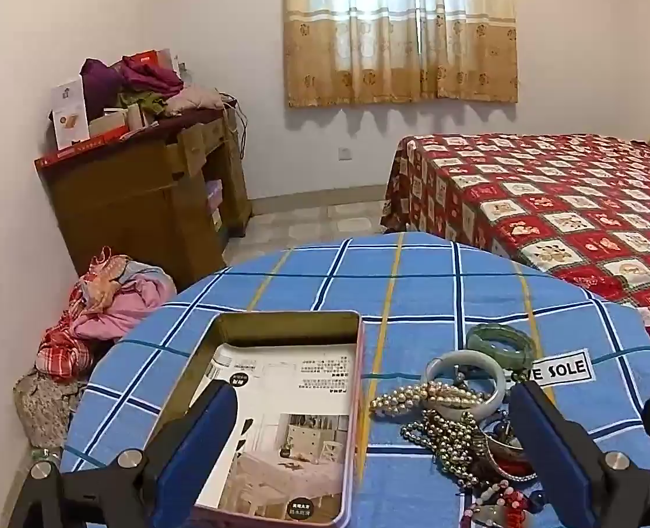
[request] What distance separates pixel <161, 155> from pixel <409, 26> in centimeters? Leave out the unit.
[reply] 165.0
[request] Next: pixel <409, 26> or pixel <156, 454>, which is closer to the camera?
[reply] pixel <156, 454>
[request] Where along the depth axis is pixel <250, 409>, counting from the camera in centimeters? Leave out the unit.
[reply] 29.2
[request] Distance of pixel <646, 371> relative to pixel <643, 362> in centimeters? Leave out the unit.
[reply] 1.1
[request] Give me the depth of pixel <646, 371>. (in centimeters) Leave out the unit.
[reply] 21.0
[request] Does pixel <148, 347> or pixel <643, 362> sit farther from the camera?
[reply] pixel <148, 347>
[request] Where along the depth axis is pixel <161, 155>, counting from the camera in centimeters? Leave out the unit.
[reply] 108.9
